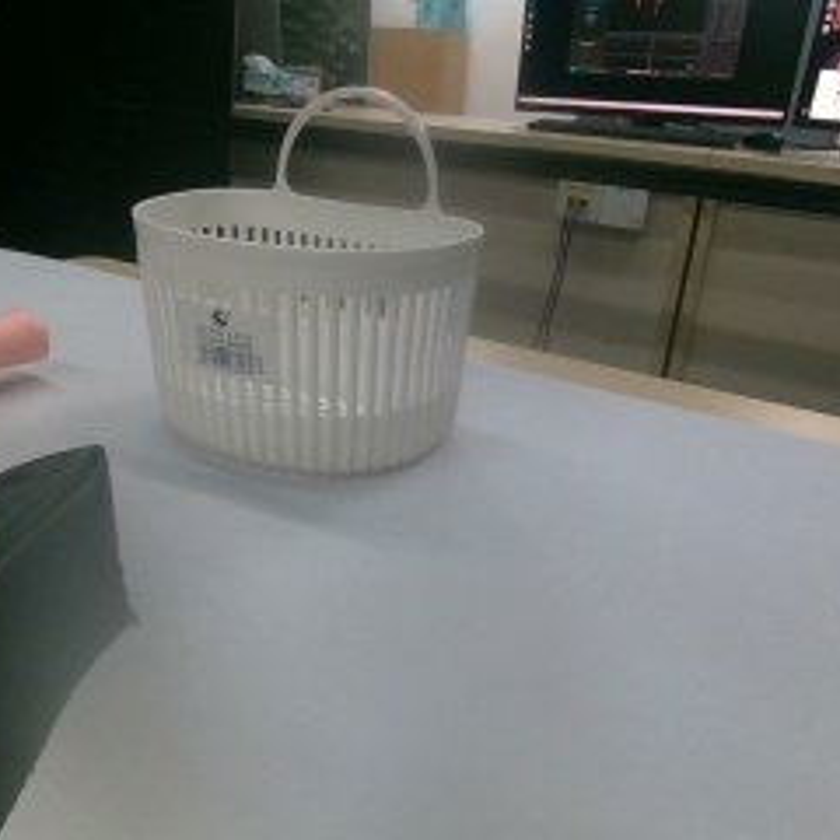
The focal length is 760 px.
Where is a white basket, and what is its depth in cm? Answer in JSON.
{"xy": [306, 288], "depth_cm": 29.0}
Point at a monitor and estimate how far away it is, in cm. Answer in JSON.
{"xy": [624, 61], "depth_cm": 167.4}
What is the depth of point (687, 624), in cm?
25.5
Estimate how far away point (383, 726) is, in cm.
20.8
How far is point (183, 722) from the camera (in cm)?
20.6
